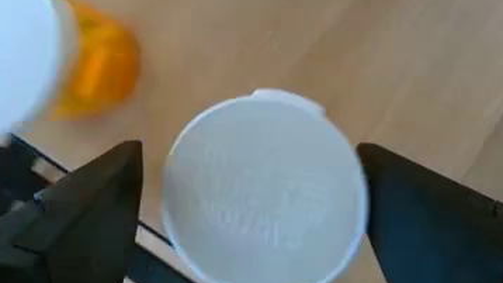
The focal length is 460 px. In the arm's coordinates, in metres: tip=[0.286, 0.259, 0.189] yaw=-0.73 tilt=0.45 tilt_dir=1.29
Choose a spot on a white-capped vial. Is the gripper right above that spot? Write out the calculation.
White-capped vial: pixel (266, 196)
Going straight down, the gripper lands at: (258, 165)
Error right in the image ≈ 0.004 m
Error up in the image ≈ -0.004 m
Image right, in the arm's axes = (cos(yaw), sin(yaw)) = (cos(-0.73), sin(-0.73)) = (0.745, -0.667)
Image up, in the arm's axes = (-sin(yaw), cos(yaw)) = (0.667, 0.745)
Move = error right * image right + error up * image up = 0.004 * (0.745, -0.667) + (-0.004) * (0.667, 0.745) = (0.000, -0.006) m
New position = tip + move = (0.286, 0.259) + (0.000, -0.006) = (0.286, 0.253) m
Distance to move = sqrt(0.000^2 + (-0.006)^2) = 0.006 m
Lined up (within 0.02 m)? 0.006 < 0.02, so yes
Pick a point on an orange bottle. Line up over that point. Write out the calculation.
Orange bottle: pixel (10, 45)
Going straight down, the gripper lands at: (258, 165)
Error right in the image ≈ -0.058 m
Error up in the image ≈ 0.029 m
Image right, in the arm's axes = (cos(yaw), sin(yaw)) = (cos(-0.73), sin(-0.73)) = (0.745, -0.667)
Image up, in the arm's axes = (-sin(yaw), cos(yaw)) = (0.667, 0.745)
Move = error right * image right + error up * image up = -0.058 * (0.745, -0.667) + 0.029 * (0.667, 0.745) = (-0.024, 0.060) m
New position = tip + move = (0.286, 0.259) + (-0.024, 0.060) = (0.262, 0.319) m
Distance to move = sqrt((-0.024)^2 + 0.060^2) = 0.065 m
Already lined up (within 0.02 m)? 0.065 >= 0.02, so no
